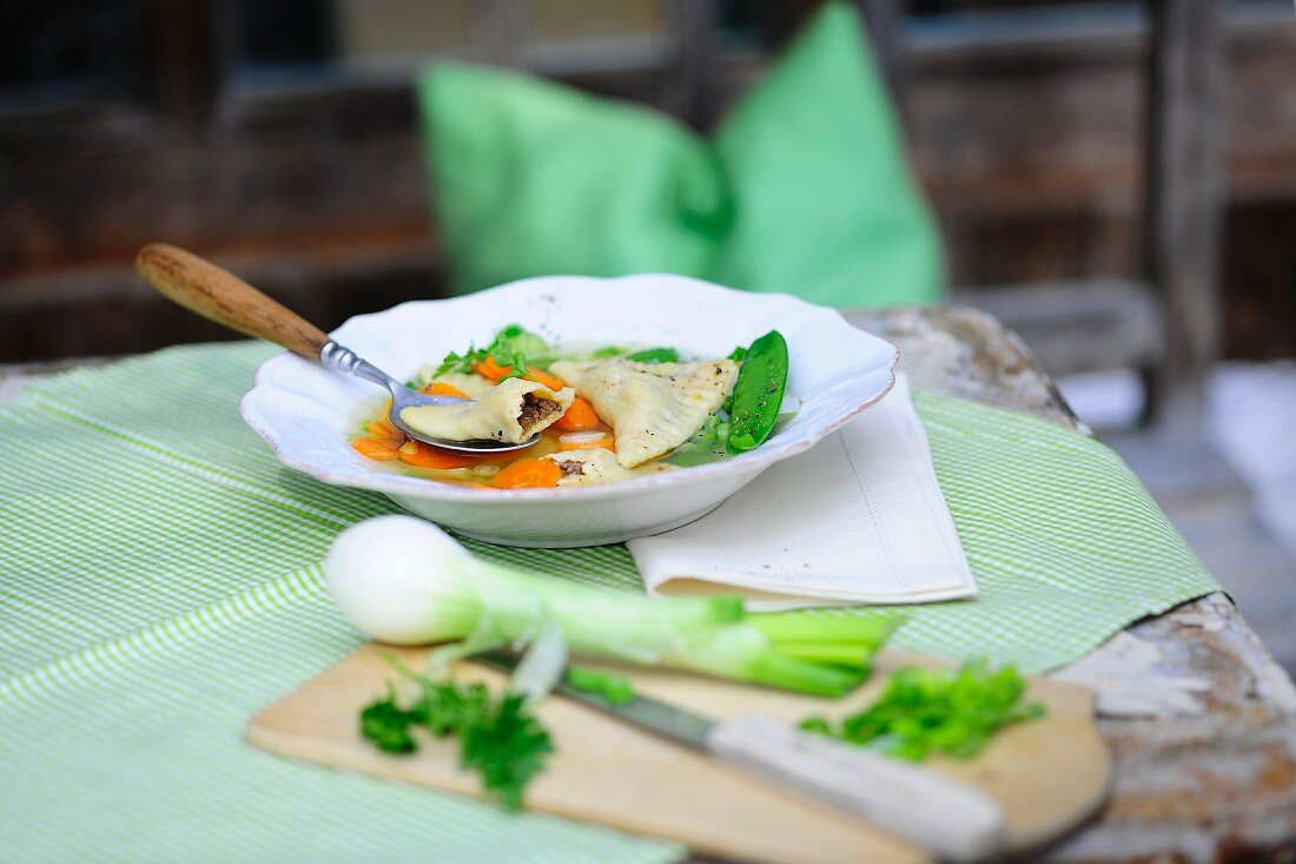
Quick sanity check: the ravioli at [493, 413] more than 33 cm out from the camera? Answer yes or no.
Yes.
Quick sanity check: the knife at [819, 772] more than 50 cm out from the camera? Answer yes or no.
Yes.
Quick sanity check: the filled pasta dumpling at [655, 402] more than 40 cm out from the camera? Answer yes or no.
Yes.
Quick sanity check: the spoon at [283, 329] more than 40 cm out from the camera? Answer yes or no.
Yes.
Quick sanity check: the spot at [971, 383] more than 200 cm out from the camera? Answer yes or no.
No.
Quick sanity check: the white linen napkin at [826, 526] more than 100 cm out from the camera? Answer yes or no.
No.
